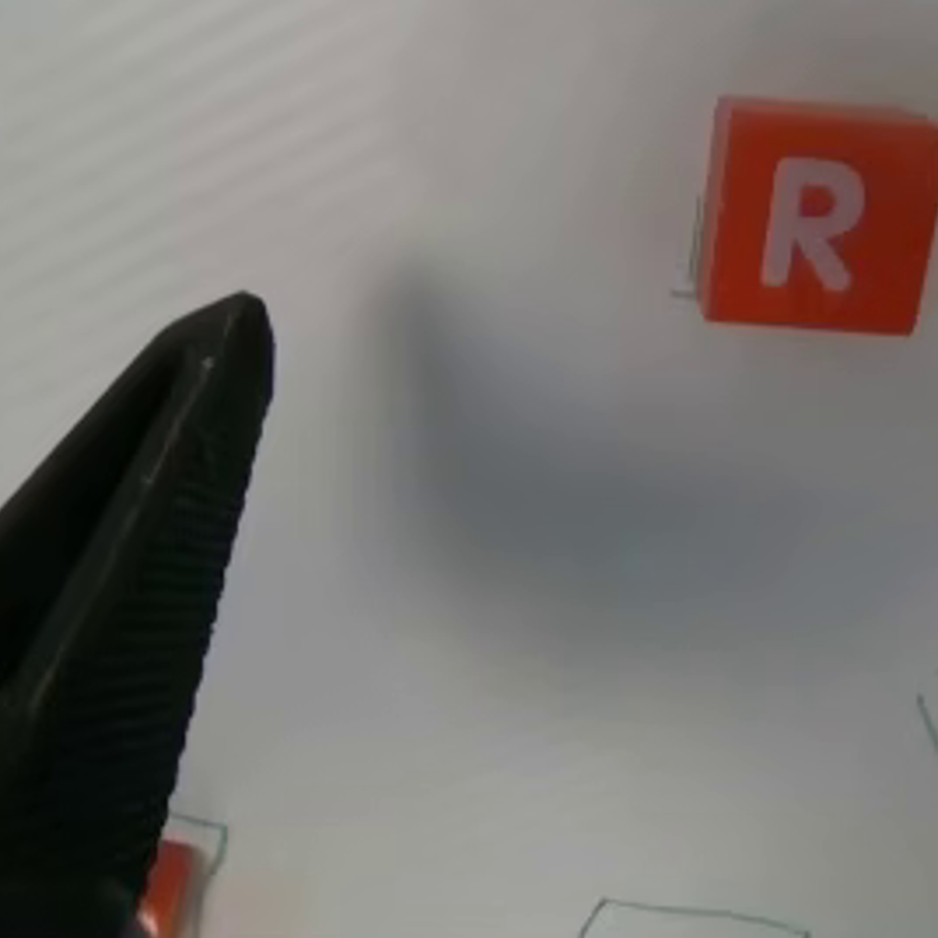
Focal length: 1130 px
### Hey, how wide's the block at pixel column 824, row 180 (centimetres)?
about 3.1 cm

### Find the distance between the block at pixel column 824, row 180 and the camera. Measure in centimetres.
about 14.8 cm

